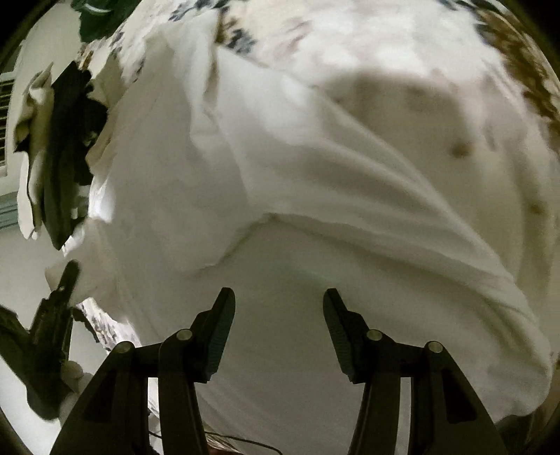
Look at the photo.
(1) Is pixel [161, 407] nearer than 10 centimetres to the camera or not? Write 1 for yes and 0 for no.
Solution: 1
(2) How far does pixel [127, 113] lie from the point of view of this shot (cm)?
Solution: About 23.1 centimetres
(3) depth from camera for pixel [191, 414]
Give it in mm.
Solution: About 42 millimetres
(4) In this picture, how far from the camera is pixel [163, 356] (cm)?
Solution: About 6.3 centimetres
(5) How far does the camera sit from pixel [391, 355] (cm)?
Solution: About 6.4 centimetres
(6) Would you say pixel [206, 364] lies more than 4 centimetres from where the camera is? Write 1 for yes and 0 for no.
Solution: 1
